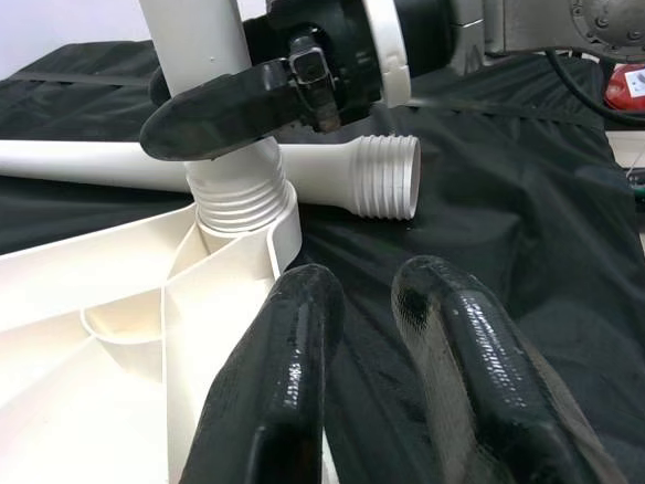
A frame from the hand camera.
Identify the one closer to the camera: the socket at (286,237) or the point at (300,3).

The point at (300,3).

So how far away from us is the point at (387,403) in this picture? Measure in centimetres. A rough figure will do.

19 cm.

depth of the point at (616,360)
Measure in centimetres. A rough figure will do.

20 cm.

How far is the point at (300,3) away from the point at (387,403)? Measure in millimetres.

157 mm.

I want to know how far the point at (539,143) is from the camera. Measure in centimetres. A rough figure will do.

35 cm.

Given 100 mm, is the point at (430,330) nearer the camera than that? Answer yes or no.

Yes.

